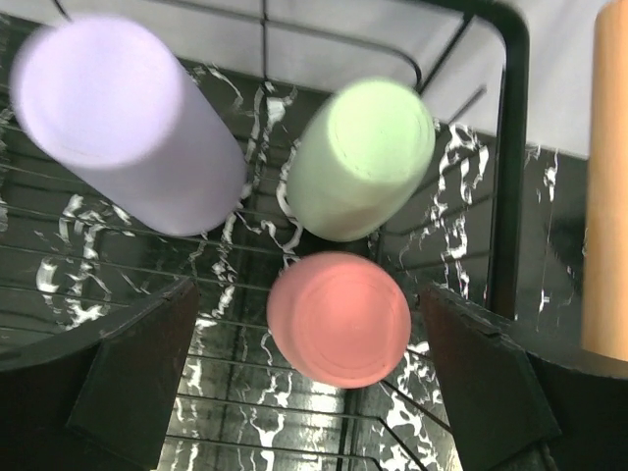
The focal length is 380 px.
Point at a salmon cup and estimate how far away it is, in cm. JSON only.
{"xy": [339, 319], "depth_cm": 16.1}
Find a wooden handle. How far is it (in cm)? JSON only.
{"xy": [608, 177], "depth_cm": 11.4}
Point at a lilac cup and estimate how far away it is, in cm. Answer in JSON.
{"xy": [118, 118], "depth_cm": 14.1}
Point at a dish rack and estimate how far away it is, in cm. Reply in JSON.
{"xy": [510, 147], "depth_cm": 16.1}
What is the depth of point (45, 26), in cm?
30.0
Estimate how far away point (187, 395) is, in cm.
27.3
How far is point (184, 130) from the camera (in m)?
0.151
